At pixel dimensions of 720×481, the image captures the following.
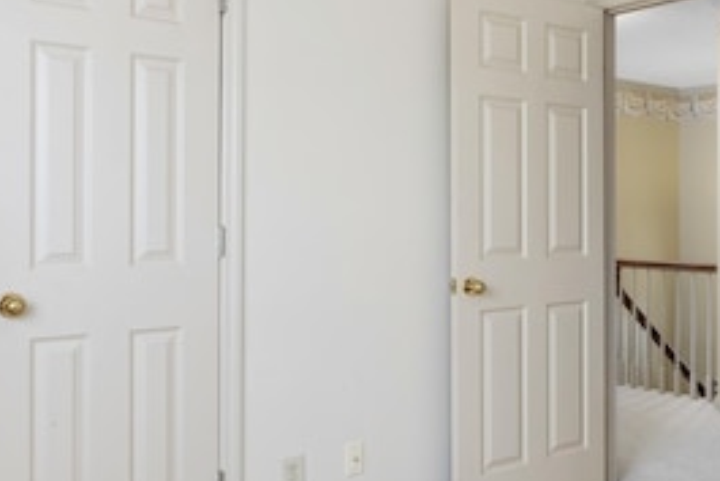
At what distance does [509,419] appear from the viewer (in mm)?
3228

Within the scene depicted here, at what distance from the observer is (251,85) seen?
2.81 m

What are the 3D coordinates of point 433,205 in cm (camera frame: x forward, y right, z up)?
(320, 29, 14)

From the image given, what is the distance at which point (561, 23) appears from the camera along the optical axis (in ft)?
10.9

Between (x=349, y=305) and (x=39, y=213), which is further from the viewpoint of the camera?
(x=349, y=305)

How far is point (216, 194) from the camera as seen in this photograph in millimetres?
2792

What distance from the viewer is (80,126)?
8.51ft

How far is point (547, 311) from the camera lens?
331 centimetres

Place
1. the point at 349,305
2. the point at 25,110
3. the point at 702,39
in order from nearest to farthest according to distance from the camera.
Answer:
the point at 25,110, the point at 349,305, the point at 702,39

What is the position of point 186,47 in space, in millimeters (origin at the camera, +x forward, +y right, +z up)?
(2720, -503, 593)

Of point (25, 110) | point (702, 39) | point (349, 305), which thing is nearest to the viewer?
point (25, 110)

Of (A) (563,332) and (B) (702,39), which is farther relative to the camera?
(B) (702,39)

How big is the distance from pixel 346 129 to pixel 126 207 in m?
0.76

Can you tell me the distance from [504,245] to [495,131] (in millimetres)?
443

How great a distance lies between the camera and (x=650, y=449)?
411 centimetres

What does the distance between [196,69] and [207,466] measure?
1.23 metres

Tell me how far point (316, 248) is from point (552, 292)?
3.29ft

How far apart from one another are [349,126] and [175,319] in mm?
858

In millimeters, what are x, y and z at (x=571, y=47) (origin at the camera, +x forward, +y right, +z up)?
(3347, 879, 807)

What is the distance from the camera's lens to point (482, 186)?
3.14 m

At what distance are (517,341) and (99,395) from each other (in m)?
1.46

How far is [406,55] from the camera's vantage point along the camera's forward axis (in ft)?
10.2
